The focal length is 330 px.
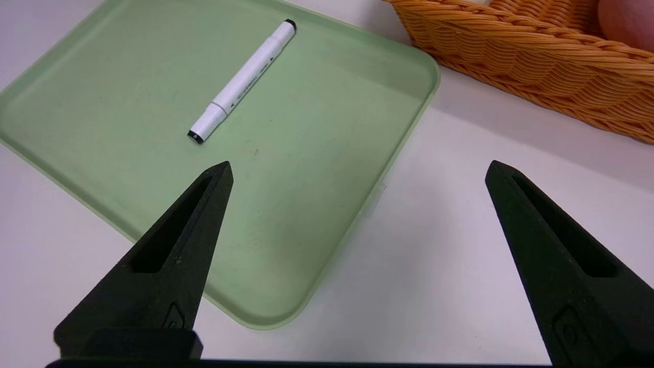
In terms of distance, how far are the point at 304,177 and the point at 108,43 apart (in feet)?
0.924

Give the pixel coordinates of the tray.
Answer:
(102, 127)

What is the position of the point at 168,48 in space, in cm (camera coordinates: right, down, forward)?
(-16.9, -14.5, 34.6)

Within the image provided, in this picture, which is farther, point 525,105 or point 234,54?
point 234,54

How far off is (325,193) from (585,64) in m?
0.189

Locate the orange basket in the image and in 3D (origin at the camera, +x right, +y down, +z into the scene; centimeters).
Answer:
(536, 66), at (14.6, -8.5, 23.3)

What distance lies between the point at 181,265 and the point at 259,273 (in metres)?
0.174

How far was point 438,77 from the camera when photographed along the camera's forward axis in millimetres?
286

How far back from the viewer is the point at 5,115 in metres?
0.334

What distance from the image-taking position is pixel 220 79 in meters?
0.322

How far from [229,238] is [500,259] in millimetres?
199

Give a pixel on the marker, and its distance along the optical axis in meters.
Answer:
[240,85], 0.298 meters

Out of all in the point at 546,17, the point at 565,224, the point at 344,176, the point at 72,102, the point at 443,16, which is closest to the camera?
the point at 565,224

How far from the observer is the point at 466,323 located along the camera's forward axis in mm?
218

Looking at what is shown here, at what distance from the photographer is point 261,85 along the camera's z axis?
1.028ft

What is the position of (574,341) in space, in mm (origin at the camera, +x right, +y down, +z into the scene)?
(52, 33, 70)

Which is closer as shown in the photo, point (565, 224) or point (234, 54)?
point (565, 224)

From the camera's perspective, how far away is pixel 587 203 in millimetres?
241

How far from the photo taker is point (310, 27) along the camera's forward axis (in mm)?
335

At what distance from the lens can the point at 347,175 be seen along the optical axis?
26.8 cm
